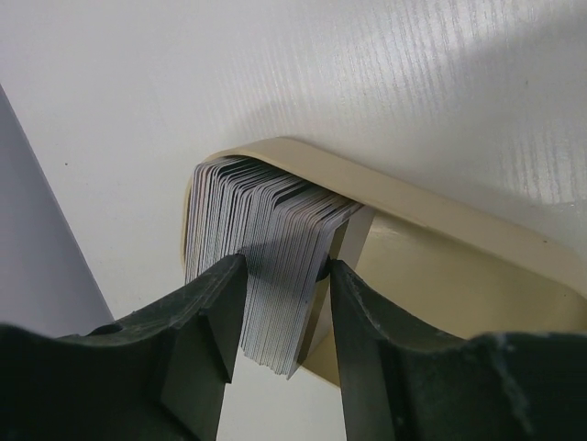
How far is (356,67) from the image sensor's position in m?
0.165

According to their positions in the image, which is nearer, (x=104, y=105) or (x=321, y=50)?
(x=321, y=50)

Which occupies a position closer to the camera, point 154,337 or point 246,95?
point 154,337

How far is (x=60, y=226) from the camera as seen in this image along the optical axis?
14.05 inches

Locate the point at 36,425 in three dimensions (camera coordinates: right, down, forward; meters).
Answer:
(-0.026, 0.021, 0.036)

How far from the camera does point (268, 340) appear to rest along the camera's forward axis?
0.170 meters

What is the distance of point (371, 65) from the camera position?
0.162m

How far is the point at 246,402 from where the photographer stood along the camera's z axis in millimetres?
309

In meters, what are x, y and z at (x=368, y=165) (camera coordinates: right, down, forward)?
(0.038, -0.030, 0.181)

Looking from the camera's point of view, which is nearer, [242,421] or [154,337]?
[154,337]

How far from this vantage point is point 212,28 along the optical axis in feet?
0.623

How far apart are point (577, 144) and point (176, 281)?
0.266 m

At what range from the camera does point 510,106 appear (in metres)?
0.143

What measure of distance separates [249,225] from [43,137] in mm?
248

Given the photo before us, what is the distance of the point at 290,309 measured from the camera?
158 millimetres

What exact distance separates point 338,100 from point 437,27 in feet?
0.171

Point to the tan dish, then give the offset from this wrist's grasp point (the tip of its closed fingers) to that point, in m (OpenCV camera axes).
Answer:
(440, 248), offset (0.079, -0.004, 0.030)

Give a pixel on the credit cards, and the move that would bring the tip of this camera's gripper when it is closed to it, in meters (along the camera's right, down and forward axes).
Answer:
(266,239), offset (-0.007, -0.010, 0.001)

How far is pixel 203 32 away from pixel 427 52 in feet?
0.392
